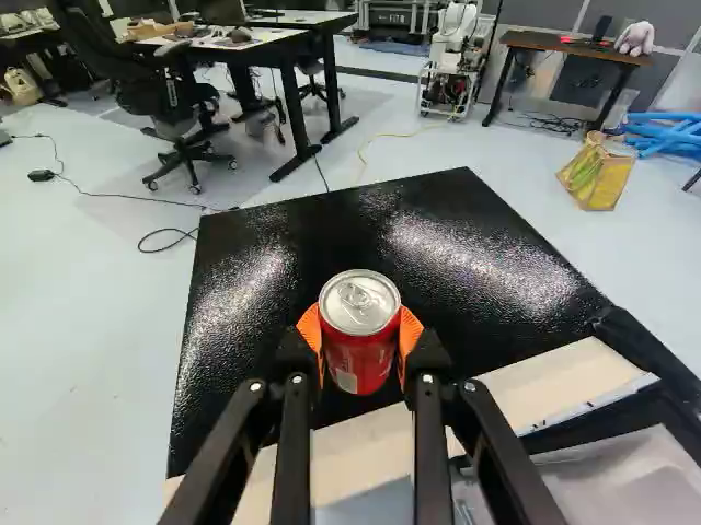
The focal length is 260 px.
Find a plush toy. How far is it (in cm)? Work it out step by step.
Position in the image: (635, 37)
Endpoints: (634, 23), (634, 56)
Size in pixels = 56 - 23 = 33 px
Real size: about 22.8 cm
Depth = focal length * real size / size in pixels = 260 * 22.8 / 33 = 179.6 cm
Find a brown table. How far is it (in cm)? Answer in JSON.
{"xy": [570, 46], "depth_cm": 193.7}
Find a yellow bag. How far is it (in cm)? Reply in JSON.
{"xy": [597, 171], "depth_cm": 159.0}
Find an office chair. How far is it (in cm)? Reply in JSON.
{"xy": [170, 98], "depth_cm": 140.1}
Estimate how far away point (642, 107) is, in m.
2.267
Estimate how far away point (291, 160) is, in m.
2.039
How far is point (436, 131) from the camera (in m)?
2.439
